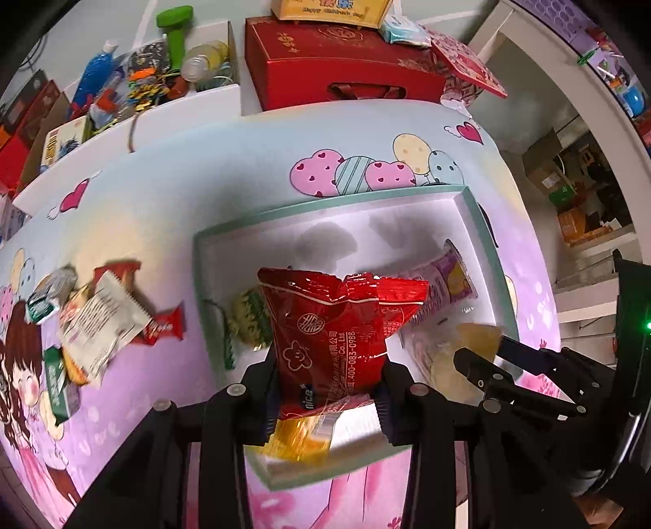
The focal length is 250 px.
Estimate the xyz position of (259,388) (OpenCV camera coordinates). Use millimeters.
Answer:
(-22, 38, 79)

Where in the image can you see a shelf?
[601,245]

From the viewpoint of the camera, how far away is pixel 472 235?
0.249 m

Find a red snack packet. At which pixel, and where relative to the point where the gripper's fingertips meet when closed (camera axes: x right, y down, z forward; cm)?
[333, 337], offset (0.3, -1.4, -4.3)

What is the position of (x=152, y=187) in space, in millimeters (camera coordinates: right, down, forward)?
(-184, -99, 209)

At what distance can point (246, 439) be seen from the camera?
63 mm

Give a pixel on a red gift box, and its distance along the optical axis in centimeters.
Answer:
[341,68], 26.3 centimeters

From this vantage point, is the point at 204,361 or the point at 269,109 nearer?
the point at 204,361

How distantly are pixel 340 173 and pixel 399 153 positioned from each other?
0.086 metres

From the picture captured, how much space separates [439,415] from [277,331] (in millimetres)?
63

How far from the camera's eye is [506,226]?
272mm

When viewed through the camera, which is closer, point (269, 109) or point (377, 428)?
point (377, 428)

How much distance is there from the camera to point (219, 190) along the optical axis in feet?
0.730

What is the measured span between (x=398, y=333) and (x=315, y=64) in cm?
35.3

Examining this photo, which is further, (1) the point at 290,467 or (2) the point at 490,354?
(1) the point at 290,467

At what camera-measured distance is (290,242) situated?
0.720 feet

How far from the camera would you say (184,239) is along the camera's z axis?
0.676 feet

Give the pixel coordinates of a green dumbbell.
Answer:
[174,28]

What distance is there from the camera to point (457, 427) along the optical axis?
62 mm

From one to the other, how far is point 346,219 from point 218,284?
0.131 m

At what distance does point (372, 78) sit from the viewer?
0.291 metres
